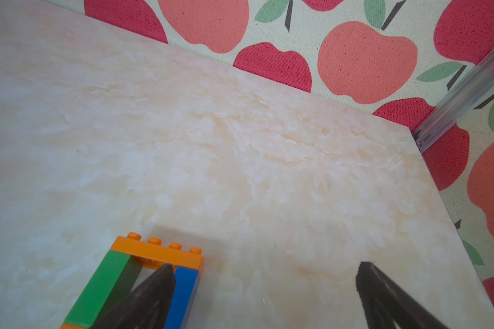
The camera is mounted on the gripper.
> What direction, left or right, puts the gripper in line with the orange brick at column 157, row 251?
left
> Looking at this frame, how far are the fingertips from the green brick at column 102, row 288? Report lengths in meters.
0.111
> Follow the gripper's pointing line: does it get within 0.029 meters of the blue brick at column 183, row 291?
no
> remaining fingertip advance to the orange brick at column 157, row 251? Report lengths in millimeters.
38
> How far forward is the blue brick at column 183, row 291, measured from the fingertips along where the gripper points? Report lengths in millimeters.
17
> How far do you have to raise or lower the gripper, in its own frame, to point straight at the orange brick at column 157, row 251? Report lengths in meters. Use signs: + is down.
0.029
